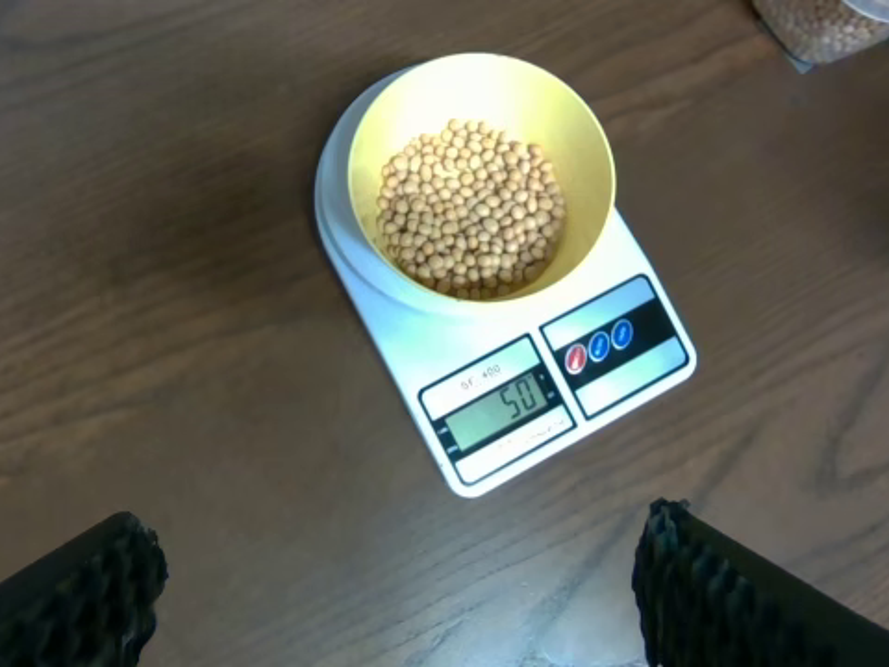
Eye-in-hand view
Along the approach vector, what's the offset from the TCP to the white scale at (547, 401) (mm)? Around 196 mm forward.
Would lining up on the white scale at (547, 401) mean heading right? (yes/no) Yes
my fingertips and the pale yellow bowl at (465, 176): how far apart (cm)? That's about 24.0 cm.
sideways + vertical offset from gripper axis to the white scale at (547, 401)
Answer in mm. It's 76 mm right and 97 mm down.
